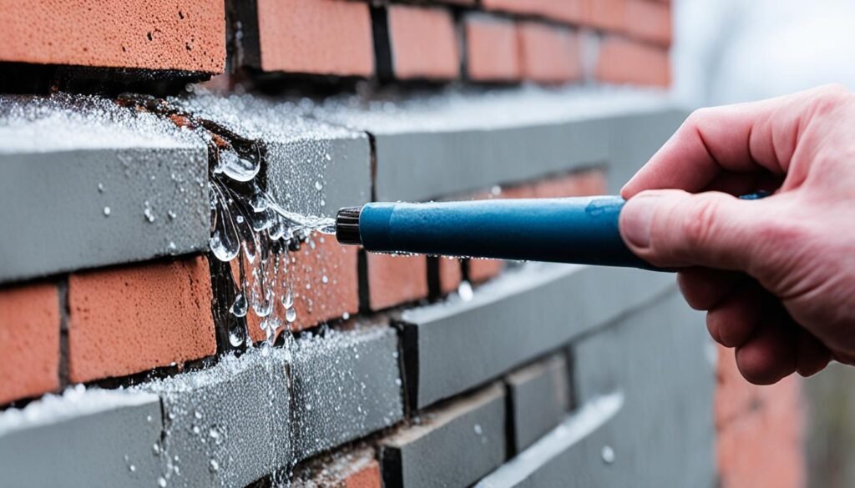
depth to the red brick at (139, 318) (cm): 78
